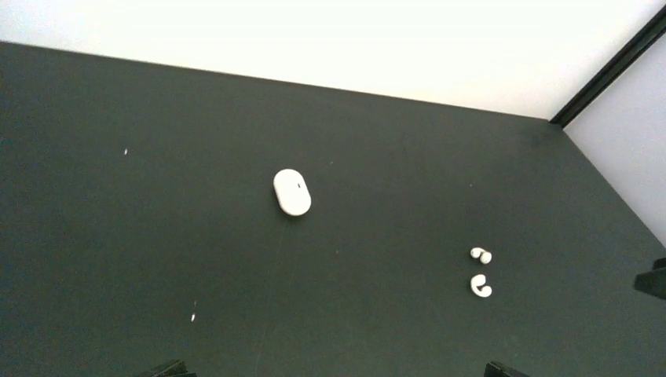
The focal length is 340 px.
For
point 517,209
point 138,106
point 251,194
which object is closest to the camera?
point 251,194

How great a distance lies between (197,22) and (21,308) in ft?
1.39

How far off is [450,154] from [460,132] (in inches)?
3.41

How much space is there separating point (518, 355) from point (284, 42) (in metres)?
0.56

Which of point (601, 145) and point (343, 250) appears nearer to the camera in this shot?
point (343, 250)

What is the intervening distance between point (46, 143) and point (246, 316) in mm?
306

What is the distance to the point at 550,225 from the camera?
1.887 ft

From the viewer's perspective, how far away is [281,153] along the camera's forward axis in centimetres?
49.0

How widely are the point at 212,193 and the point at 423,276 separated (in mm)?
280

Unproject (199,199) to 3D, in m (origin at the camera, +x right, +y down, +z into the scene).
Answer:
(-0.161, 0.009, 0.401)

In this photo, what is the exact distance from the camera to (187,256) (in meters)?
0.35

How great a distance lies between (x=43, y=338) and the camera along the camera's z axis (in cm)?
27.7

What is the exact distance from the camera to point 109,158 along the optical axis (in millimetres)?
400

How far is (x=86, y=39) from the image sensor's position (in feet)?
1.64

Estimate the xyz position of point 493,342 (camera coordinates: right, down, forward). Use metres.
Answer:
(0.187, 0.179, 0.401)

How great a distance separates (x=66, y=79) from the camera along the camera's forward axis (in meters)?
0.46

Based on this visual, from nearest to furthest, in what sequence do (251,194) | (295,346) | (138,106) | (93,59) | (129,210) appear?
(295,346)
(129,210)
(251,194)
(138,106)
(93,59)

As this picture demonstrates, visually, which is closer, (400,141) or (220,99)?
(220,99)

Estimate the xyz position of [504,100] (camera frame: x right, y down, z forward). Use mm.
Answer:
(391, -211, 787)

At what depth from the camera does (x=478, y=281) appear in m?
0.44

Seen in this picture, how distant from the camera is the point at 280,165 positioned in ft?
1.56

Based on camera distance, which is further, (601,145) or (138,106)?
(601,145)

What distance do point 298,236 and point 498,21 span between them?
0.54 metres
